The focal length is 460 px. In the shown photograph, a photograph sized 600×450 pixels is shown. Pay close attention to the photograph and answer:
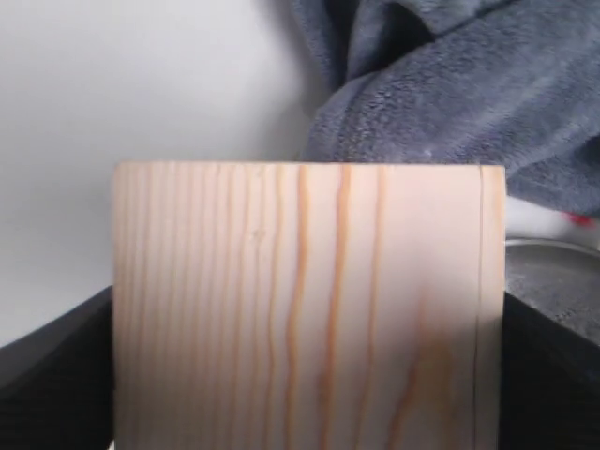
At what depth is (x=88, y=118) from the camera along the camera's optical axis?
0.225 m

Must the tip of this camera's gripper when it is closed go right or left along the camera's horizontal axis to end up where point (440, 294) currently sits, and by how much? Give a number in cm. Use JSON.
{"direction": "right", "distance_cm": 2.6}

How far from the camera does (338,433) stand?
0.091 meters

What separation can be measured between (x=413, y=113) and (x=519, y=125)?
0.165ft

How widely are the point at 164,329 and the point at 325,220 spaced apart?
0.037 meters

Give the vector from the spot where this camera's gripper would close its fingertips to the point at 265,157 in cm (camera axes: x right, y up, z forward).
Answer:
(-1.9, 5.9, 12.1)

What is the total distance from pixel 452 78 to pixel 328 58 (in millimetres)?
61

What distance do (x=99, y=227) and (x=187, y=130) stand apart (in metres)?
0.064

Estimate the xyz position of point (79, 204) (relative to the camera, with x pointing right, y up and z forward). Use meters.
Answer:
(-0.107, 0.000, 0.225)

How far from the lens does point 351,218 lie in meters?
0.091

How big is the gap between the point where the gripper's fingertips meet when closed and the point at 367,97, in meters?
0.112

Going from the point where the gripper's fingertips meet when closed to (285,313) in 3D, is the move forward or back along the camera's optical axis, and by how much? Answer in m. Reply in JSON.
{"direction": "back", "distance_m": 0.029}

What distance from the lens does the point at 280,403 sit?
90 millimetres

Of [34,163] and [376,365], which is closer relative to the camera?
[376,365]

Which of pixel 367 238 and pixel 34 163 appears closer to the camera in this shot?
pixel 367 238

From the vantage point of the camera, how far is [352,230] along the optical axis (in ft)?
0.300

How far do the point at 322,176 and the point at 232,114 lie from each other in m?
0.157

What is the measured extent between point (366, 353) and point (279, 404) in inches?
0.77

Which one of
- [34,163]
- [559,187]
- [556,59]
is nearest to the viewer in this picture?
[556,59]

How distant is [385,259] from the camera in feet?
0.301

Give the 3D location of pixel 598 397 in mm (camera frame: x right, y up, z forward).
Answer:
(43, -28, 67)

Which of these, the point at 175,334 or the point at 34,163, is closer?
the point at 175,334

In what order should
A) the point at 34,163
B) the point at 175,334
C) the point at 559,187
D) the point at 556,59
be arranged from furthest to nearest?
the point at 559,187 → the point at 34,163 → the point at 556,59 → the point at 175,334

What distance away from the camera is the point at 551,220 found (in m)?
0.271

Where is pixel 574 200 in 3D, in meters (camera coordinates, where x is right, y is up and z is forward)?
(0.157, 0.003, 0.267)

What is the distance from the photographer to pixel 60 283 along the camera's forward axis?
0.738 feet

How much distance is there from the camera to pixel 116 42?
0.742 feet
